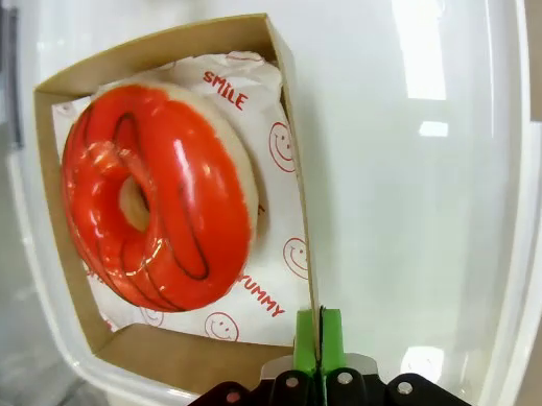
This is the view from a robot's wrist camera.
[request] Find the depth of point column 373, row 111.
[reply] Point column 373, row 111 lies at roughly 6.1 in from the camera.
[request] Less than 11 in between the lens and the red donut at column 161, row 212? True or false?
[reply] true
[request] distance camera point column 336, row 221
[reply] The distance between the lens and point column 336, row 221 is 6.8 in.
